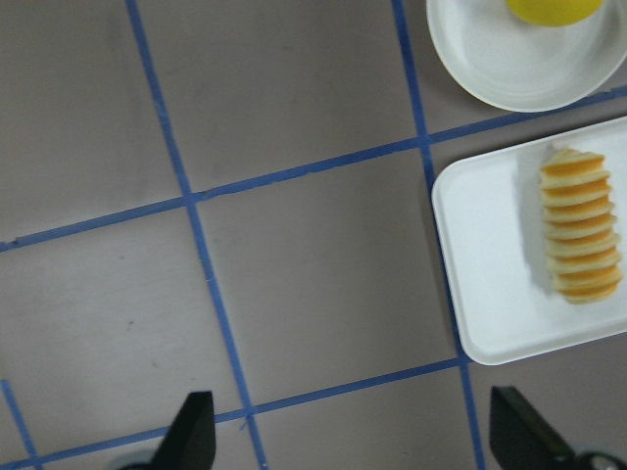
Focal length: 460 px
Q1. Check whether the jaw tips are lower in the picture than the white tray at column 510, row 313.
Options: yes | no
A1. yes

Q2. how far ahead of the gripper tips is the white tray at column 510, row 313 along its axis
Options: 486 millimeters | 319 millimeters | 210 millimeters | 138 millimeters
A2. 319 millimeters

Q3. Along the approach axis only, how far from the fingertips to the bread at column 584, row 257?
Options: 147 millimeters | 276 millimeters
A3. 276 millimeters

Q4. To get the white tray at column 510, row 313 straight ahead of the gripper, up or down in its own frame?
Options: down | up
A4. down

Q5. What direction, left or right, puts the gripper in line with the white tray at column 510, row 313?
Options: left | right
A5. right

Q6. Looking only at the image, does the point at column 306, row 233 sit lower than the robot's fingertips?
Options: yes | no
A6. no

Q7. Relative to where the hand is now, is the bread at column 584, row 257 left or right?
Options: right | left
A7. right

